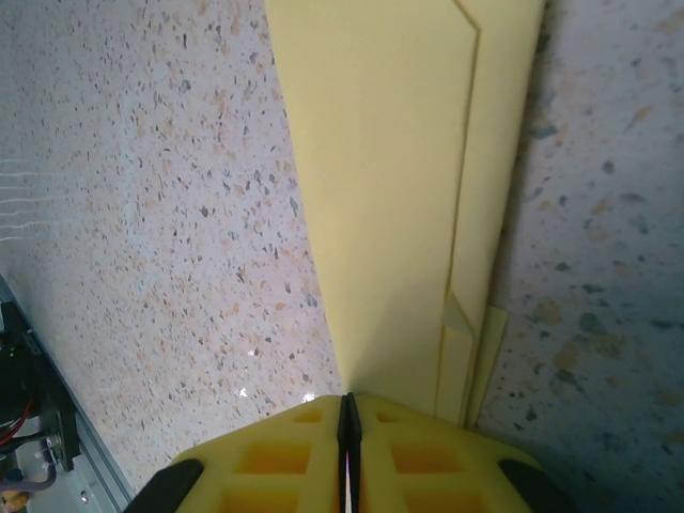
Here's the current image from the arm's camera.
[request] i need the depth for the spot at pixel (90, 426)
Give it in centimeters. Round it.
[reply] I'd estimate 29 centimeters.
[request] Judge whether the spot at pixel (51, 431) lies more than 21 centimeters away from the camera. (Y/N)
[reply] Y
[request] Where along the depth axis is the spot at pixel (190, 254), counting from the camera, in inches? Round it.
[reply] That's 5 inches.
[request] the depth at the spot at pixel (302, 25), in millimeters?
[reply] Estimated at 82 millimeters.
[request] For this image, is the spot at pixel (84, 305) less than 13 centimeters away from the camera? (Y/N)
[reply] N
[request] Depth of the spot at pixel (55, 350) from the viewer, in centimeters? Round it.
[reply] Around 33 centimeters.
